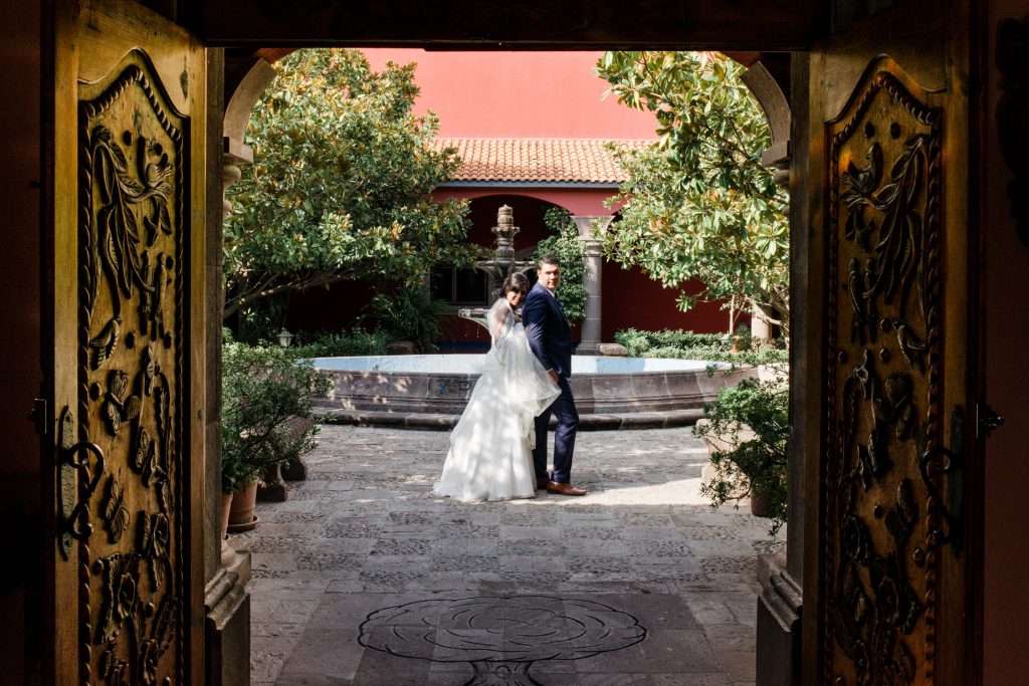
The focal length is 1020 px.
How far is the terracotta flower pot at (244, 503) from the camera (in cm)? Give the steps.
Endpoints: (244, 483), (244, 531)
Real size ≈ 29.8 cm
Apparent size = 531 - 483 = 48 px
Distance = focal length × real size / apparent size = 1020 × 29.8 / 48 = 633.2 cm
